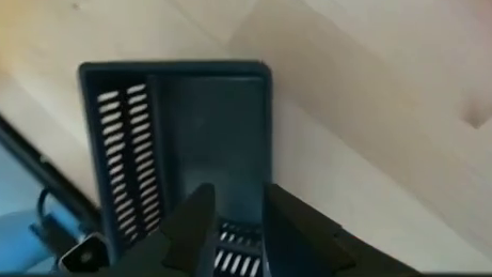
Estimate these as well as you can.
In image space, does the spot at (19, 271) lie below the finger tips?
yes
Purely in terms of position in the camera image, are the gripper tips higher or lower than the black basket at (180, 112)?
lower
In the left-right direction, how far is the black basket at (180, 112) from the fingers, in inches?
1.2 inches to the left
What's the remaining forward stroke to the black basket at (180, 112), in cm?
13.6 centimetres
